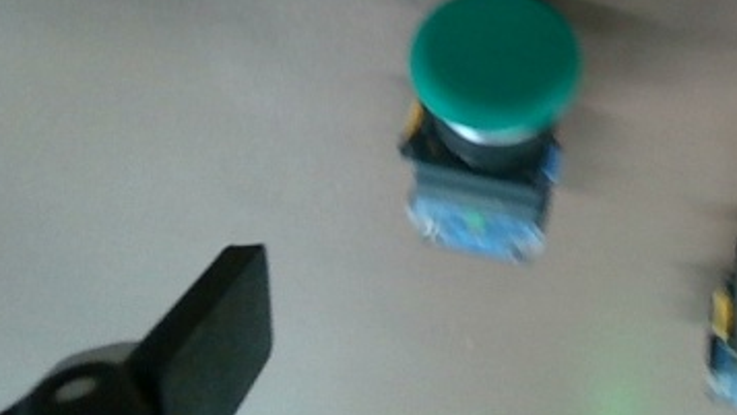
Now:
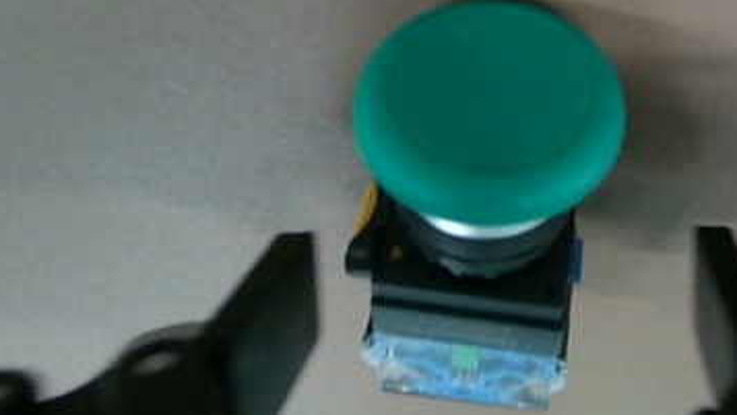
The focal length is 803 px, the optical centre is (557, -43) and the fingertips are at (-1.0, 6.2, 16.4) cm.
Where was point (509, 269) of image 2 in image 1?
[503, 166]
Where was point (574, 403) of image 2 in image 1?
[553, 263]
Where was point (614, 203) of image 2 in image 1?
[583, 121]
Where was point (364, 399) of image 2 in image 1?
[409, 248]
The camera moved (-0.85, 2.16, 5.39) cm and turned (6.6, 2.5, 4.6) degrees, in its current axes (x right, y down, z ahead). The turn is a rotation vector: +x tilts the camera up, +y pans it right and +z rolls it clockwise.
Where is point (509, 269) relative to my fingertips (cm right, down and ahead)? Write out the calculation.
In image 1: (503, 166)
Lens distortion: small
With the camera's turn undone = (503, 166) rotated by (-6.6, -2.5, -4.6) degrees = (486, 274)
Shift in x = 486 - 509 = -23 px
Pixels from centre = 486 - 557 = -71 px
Depth = (focal length * move right - pixels from centre * move ahead) / shift = (803 * (-0.85) - (-71) * 5.39) / (-23) = (-682.55 - (-382.69)) / (-23) = -299.86 / (-23) = 13.0 cm
Right of the camera = (x - centre x) * depth / focal length = (509 - 557) * 13.0 / 803 = -0.8 cm
Down from the camera = (y - centre y) * depth / focal length = (269 - (-43)) * 13.0 / 803 = 5.1 cm
Offset = (right, down, depth) - fingertips = (-0.8, 5.1, 13.0) - (-1.0, 6.2, 16.4) = (0.2, -1.1, -3.4) cm
Between the fingers? maybe
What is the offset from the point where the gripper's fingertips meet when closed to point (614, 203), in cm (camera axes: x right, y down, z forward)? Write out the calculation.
In image 1: (583, 121)
Lens distortion: small
With the camera's turn undone = (583, 121) rotated by (-6.6, -2.5, -4.6) degrees = (565, 219)
Shift in x = 565 - 614 = -49 px
Pixels from centre = 565 - 557 = 8 px
Depth = (focal length * move right - pixels from centre * move ahead) / shift = (803 * (-0.85) - 8 * 5.39) / (-49) = (-682.55 - 43.12) / (-49) = -725.67 / (-49) = 14.8 cm
Right of the camera = (x - centre x) * depth / focal length = (614 - 557) * 14.8 / 803 = 1.1 cm
Down from the camera = (y - centre y) * depth / focal length = (203 - (-43)) * 14.8 / 803 = 4.5 cm
Offset = (right, down, depth) - fingertips = (1.1, 4.5, 14.8) - (-1.0, 6.2, 16.4) = (2.1, -1.7, -1.6) cm
Between the fingers? maybe
